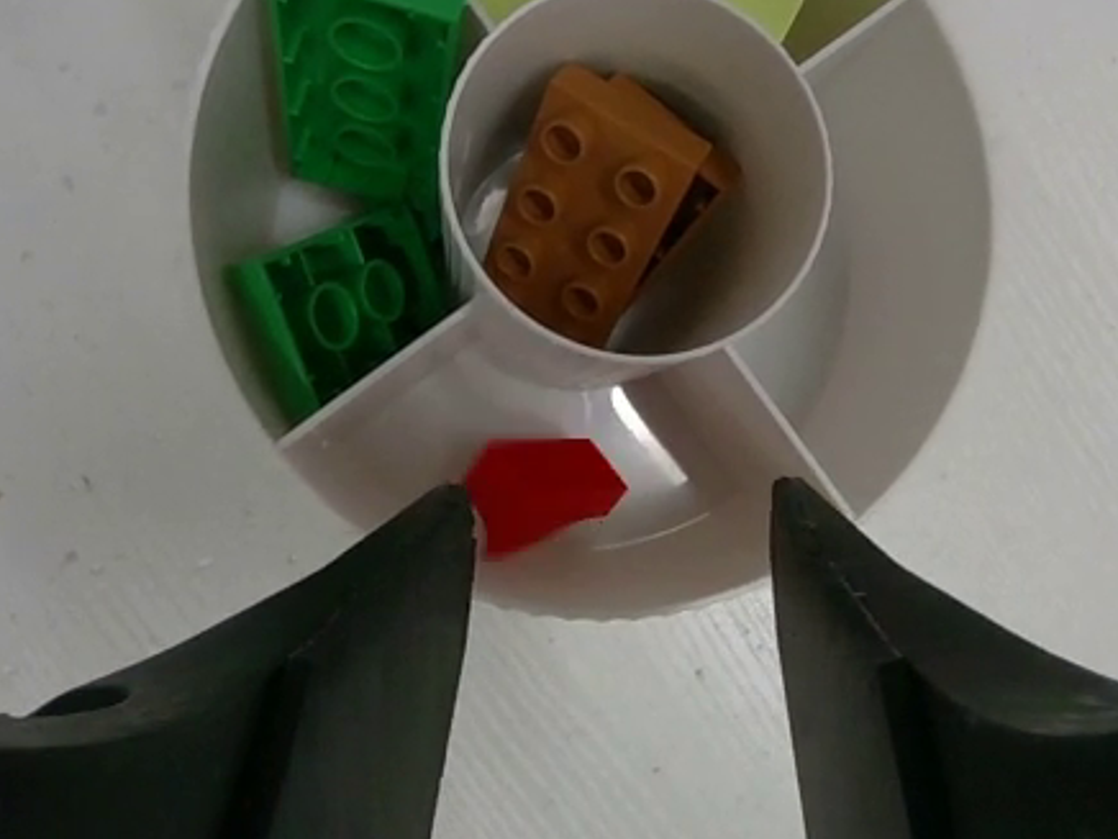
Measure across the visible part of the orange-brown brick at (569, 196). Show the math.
Real size ≈ 3.0 cm
Endpoints: (519, 172), (663, 240)
Apparent size = √((663 - 519)² + (240 - 172)²) = 159 px
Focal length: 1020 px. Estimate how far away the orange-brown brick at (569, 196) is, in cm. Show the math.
Distance = focal length × real size / apparent size = 1020 × 3.0 / 159 = 19.2 cm
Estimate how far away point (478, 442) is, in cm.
25.1
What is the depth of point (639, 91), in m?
0.19
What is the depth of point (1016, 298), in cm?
30.1
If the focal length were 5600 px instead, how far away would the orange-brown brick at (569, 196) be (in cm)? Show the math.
Distance = focal length × real size / apparent size = 5600 × 3.0 / 159 = 105.7 cm
